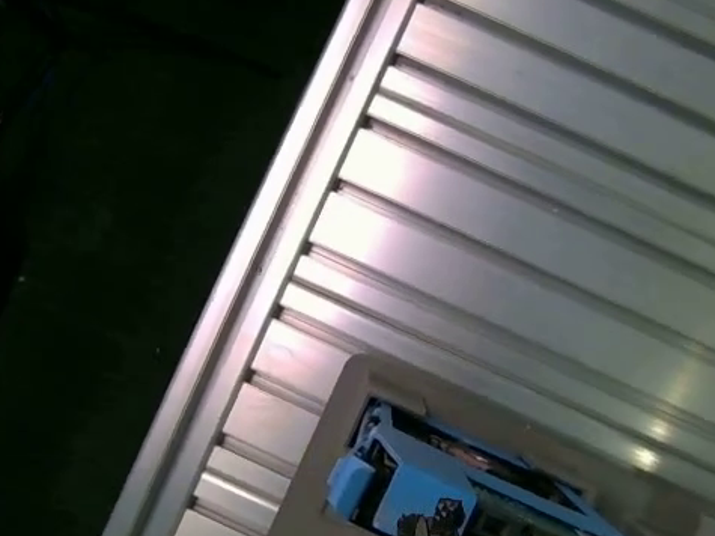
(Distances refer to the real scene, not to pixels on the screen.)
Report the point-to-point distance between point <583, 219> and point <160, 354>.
97.2 cm

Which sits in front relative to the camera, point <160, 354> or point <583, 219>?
point <583, 219>

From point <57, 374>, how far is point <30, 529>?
30.0 cm

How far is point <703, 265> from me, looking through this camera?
32.7 cm

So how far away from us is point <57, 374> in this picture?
115.6 cm

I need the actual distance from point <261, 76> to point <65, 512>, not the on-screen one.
91.3 cm

